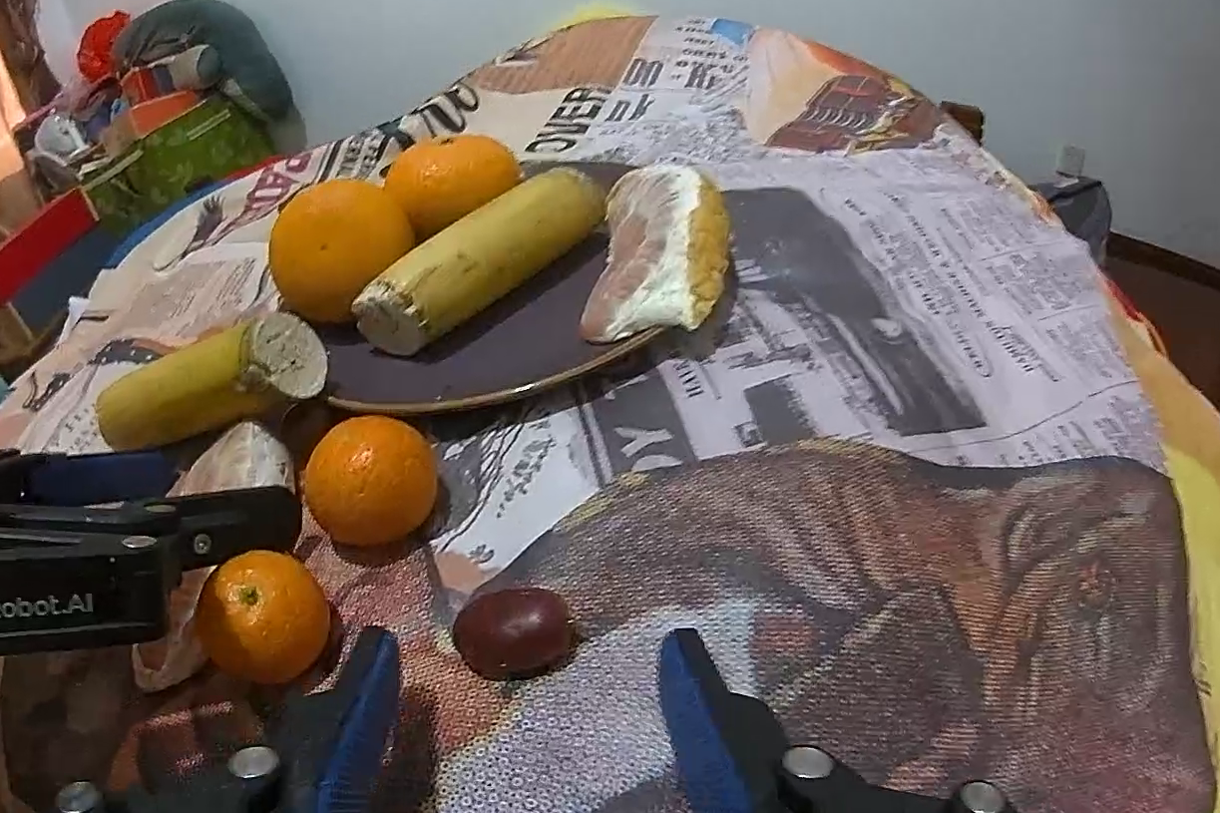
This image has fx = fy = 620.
- the date physical width: 2.8 cm
- measured depth of the date: 13.0 cm
